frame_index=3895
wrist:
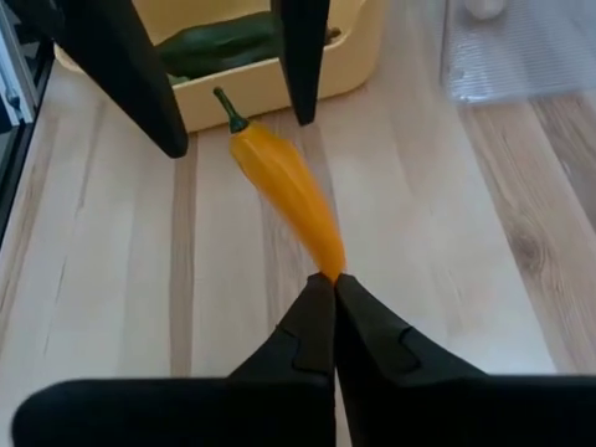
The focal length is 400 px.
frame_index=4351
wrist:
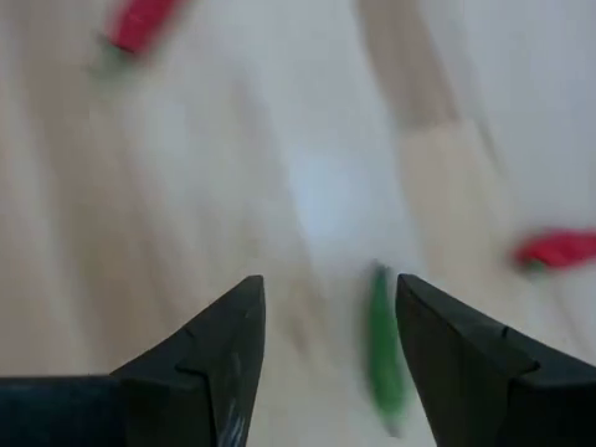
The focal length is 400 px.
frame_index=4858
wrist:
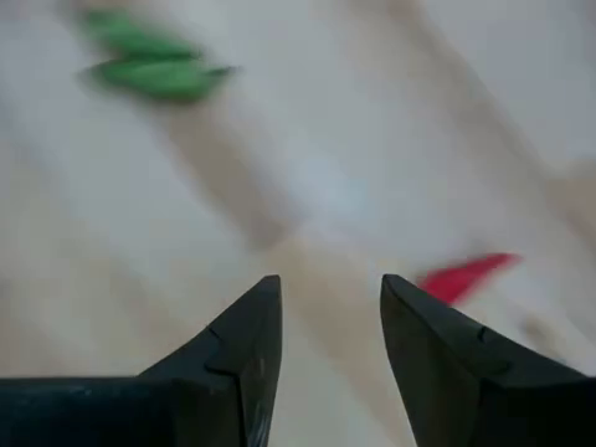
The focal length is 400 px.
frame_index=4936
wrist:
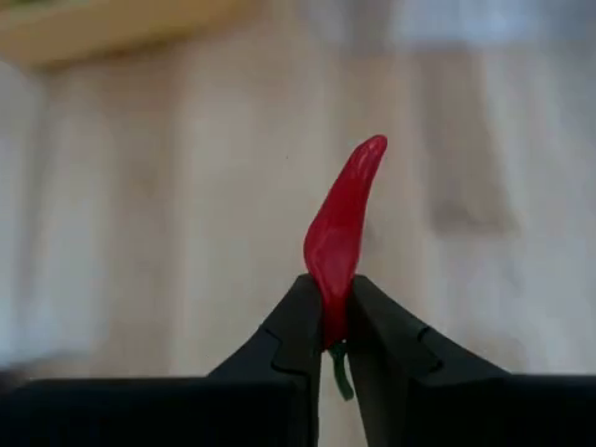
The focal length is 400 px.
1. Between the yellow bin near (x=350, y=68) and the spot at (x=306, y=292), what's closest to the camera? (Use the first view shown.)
Closer: the spot at (x=306, y=292)
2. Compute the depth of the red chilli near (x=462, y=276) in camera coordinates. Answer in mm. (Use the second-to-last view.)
About 179 mm from the camera.
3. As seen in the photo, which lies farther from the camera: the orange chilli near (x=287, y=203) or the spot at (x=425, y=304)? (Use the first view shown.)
The spot at (x=425, y=304), I'd say.
